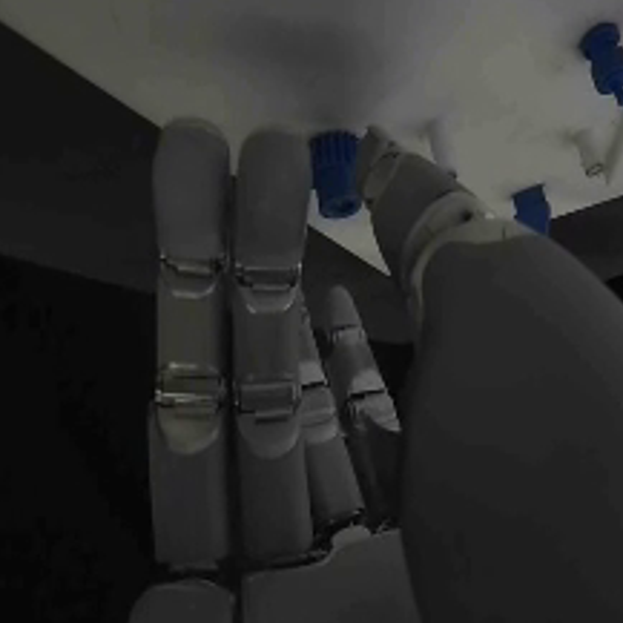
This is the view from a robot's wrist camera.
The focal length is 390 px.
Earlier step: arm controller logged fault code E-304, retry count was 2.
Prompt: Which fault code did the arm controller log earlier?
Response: E-304

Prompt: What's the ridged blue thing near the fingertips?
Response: It looks like a blue plastic knob or cap with a ridged grip.

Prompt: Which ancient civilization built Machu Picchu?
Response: The Inca

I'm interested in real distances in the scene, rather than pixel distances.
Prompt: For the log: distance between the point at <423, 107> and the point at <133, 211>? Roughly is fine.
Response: 123 mm

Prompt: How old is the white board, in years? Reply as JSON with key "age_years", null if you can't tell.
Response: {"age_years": null}

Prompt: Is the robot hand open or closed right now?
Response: It's partly closed, with the thumb brought in toward the extended fingers.

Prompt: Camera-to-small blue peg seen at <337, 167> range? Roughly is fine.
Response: 127 mm

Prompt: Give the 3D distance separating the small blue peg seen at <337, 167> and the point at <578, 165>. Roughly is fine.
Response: 134 mm

